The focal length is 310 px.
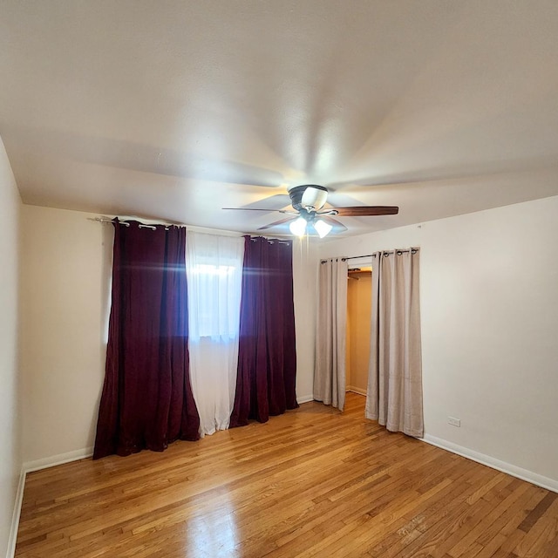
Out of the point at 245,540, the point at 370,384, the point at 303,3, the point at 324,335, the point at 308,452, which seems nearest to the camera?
the point at 303,3

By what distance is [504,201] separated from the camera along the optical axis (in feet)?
9.24

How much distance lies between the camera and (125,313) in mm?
3273

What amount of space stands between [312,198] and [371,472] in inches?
98.3

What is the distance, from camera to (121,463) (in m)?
3.03

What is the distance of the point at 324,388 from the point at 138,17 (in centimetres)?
462

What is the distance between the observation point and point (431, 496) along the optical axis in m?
2.52

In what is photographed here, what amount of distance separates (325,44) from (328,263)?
150 inches

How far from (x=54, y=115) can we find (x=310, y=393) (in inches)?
178

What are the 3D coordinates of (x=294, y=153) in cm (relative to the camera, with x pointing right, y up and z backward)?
(9, 73, -183)

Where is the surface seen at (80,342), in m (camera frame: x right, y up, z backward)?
(-1.98, -0.63, -3.14)

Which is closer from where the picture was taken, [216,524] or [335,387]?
[216,524]

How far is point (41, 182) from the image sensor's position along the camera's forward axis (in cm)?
233

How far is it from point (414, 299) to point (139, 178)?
3.06 meters

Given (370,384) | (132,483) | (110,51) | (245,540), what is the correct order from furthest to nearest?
1. (370,384)
2. (132,483)
3. (245,540)
4. (110,51)

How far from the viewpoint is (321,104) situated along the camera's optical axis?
53.9 inches

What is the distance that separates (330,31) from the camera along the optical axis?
1.00m

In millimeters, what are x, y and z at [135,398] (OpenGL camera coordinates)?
(-1494, -1249, -3273)

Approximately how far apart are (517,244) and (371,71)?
8.40 ft

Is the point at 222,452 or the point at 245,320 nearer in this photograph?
the point at 222,452

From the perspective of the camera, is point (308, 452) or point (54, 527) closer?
point (54, 527)

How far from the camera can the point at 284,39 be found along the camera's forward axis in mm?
1032

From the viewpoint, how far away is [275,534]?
2115 mm
